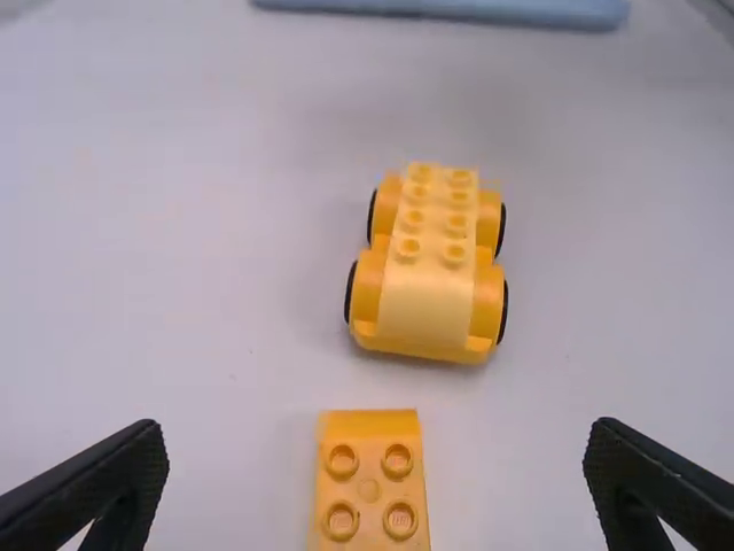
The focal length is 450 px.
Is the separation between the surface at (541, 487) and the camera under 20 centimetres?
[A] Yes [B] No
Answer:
[A]
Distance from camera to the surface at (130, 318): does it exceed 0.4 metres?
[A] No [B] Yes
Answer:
[A]
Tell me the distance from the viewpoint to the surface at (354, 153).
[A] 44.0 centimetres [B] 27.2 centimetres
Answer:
[B]
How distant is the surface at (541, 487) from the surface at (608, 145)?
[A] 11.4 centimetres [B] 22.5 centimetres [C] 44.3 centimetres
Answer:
[B]
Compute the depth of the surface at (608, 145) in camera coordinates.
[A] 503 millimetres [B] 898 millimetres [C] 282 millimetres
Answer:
[C]
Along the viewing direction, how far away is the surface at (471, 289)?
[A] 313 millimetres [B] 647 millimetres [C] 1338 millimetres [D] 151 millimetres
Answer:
[D]
